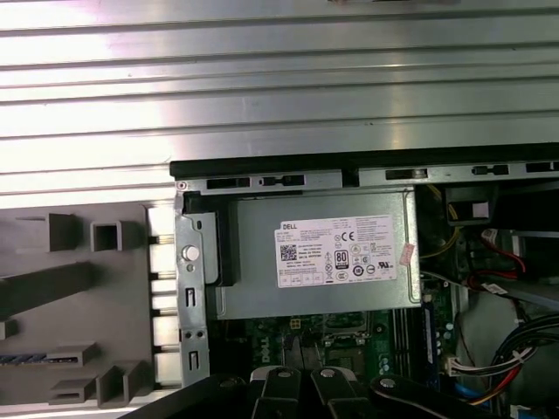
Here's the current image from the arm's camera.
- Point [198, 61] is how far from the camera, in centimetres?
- around 38.8 centimetres
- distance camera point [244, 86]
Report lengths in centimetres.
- around 38.8 centimetres
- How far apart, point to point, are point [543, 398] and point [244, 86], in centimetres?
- around 47.4 centimetres
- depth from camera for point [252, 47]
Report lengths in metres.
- around 0.389 metres
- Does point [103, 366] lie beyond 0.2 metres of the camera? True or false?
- true
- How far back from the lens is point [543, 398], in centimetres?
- around 37.2 centimetres
